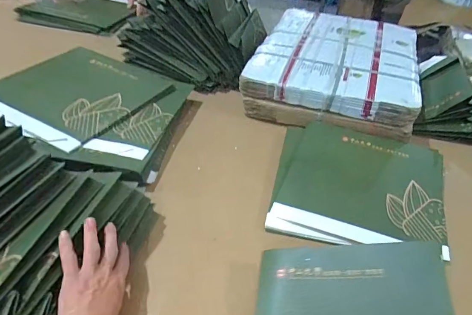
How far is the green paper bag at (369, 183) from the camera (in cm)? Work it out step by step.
Edge pixels: (275, 181), (445, 215)
Real size: about 37.6 cm
Apparent size = sqrt((445 - 275)^2 + (215 - 181)^2) = 173 px
Focal length: about 340 px
Distance from the camera = focal length * real size / apparent size = 340 * 37.6 / 173 = 73.9 cm
